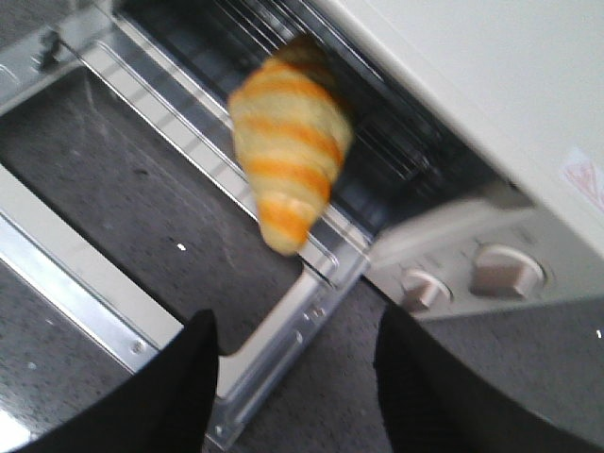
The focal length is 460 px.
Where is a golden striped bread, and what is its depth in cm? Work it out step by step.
Pixel: (293, 131)
Edge pixels: (269, 58), (320, 215)
Size in the image = √((320 - 269)² + (215 - 58)²) = 165 px
True size ≈ 10.1 cm
Depth = focal length · true size / size in the image = 460 · 10.1 / 165 = 28.2 cm
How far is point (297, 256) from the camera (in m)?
0.341
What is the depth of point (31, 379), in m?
0.286
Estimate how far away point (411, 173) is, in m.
0.376
